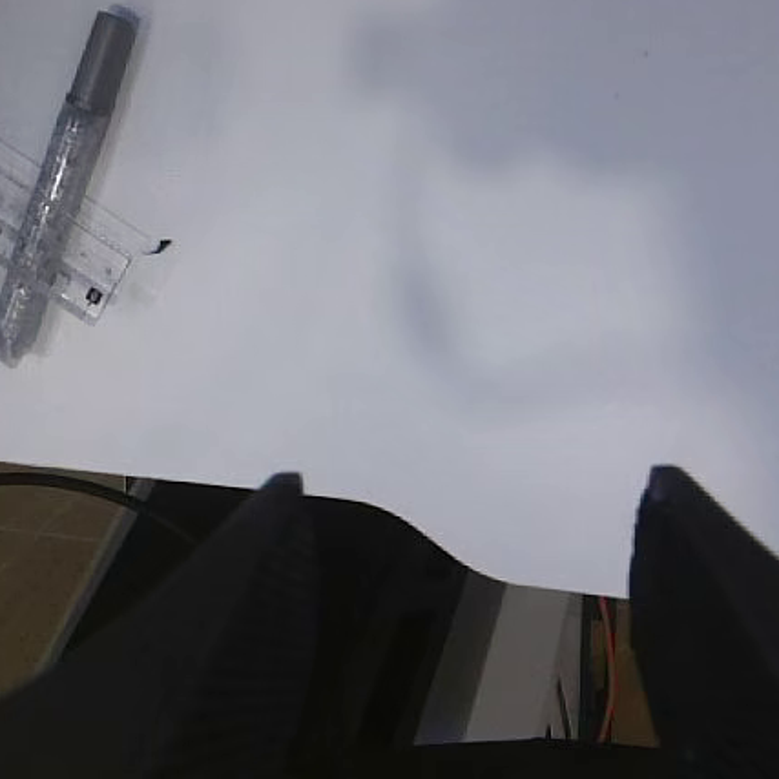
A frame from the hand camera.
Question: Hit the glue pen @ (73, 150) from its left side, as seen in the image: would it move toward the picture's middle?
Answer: yes

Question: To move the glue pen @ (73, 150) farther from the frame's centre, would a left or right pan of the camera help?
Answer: right

